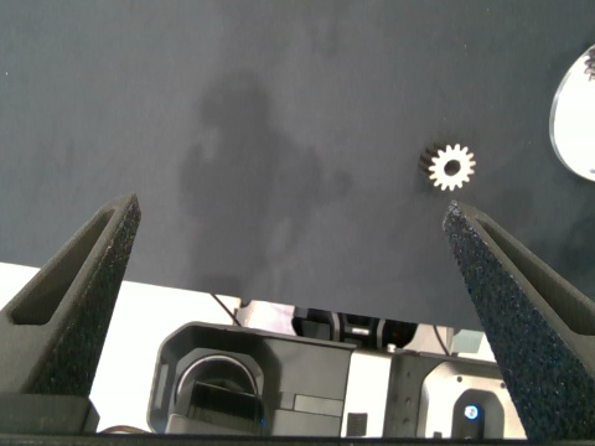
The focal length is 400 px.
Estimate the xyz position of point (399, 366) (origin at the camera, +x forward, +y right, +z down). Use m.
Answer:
(0.533, 0.130, 0.185)

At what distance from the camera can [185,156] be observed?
368mm

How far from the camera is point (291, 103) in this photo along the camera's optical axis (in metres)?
0.363

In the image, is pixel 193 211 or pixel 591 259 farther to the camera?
pixel 591 259

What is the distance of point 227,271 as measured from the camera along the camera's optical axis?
411 mm

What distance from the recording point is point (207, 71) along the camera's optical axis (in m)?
0.345

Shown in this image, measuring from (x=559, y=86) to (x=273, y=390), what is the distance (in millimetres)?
430

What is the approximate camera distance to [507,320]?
0.318 ft

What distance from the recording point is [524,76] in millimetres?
376

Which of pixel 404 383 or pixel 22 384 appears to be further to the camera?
pixel 404 383

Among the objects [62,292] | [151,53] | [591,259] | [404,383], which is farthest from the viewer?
[404,383]

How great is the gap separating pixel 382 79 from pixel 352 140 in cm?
5.8

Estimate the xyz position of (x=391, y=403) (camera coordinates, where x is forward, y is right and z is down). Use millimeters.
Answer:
(533, 120, 234)

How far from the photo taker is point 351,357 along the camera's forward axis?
0.503 meters

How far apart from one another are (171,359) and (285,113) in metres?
0.307

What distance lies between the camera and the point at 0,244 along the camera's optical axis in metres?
0.375

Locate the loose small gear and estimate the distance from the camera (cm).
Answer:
(451, 166), 38.2 cm

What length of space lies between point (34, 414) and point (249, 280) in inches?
14.32
